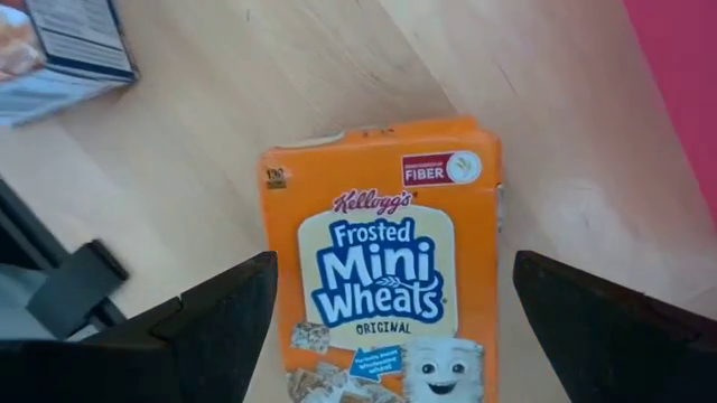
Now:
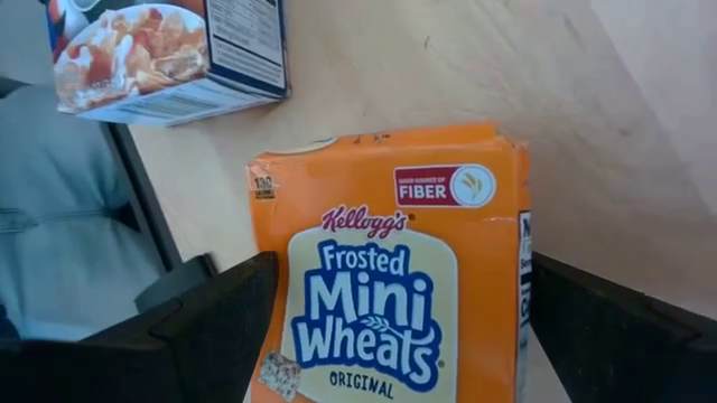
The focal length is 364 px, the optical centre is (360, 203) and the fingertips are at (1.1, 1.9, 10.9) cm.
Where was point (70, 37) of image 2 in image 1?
out of view
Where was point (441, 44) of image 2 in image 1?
[261, 16]
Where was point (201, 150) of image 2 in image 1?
[60, 145]
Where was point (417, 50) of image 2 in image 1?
[242, 25]
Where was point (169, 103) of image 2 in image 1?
[11, 99]
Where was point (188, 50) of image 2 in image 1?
[18, 45]
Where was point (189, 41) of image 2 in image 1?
[17, 36]
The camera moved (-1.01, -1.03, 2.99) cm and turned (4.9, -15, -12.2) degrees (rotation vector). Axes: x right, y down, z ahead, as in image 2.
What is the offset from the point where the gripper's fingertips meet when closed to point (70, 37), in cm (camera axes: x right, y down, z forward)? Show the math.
Match in image 1: out of view, so can't triangulate
Estimated depth: about 12.4 cm
Right of the camera = (x - centre x) * depth / focal length = (70 - 360) * 12.4 / 364 = -9.9 cm
Down from the camera = (y - centre y) * depth / focal length = (37 - 203) * 12.4 / 364 = -5.7 cm
Offset = (right, down, depth) - fingertips = (-9.9, -5.7, 12.4) - (1.1, 1.9, 10.9) = (-11.0, -7.6, 1.5) cm
Between the fingers? no
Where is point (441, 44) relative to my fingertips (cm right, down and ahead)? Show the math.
Match in image 1: (261, 16)
Lens distortion: small
With the camera's turn undone = (261, 16) rotated by (-4.9, 15, 12.2) degrees = (396, 51)
Parallax in x = 396 - 441 = -45 px
Pixels from centre = 396 - 360 = 36 px
Depth = (focal length * move right - pixels from centre * move ahead) / parallax = (364 * (-1.01) - 36 * 2.99) / (-45) = (-367.64 - 107.64) / (-45) = -475.28 / (-45) = 10.6 cm
Right of the camera = (x - centre x) * depth / focal length = (441 - 360) * 10.6 / 364 = 2.4 cm
Down from the camera = (y - centre y) * depth / focal length = (44 - 203) * 10.6 / 364 = -4.6 cm
Offset = (right, down, depth) - fingertips = (2.4, -4.6, 10.6) - (1.1, 1.9, 10.9) = (1.3, -6.5, -0.3) cm
Between the fingers? no
